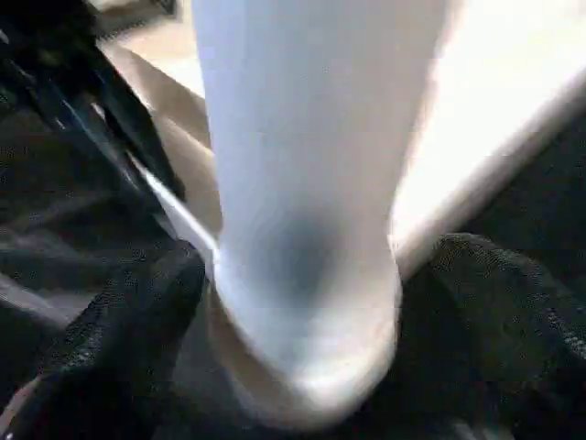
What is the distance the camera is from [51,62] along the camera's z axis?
201mm

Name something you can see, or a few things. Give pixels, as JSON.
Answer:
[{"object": "tube", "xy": [302, 184]}]

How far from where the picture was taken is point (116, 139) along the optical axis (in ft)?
0.652
